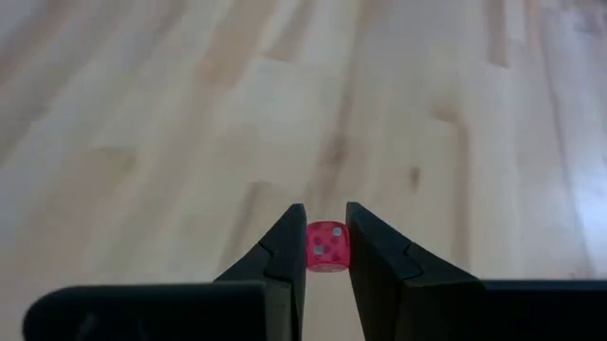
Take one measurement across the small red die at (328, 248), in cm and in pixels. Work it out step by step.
Real size: about 1.6 cm
Edges: (328, 221), (328, 272)
Size in pixels = 272 - 221 = 51 px
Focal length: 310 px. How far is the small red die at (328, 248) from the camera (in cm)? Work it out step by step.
Depth = focal length * real size / size in pixels = 310 * 1.6 / 51 = 9.7 cm
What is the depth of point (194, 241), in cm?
21.6
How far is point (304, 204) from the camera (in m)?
0.24
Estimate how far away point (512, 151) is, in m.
0.28
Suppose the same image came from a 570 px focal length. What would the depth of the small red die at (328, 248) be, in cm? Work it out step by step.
Depth = focal length * real size / size in pixels = 570 * 1.6 / 51 = 17.9 cm
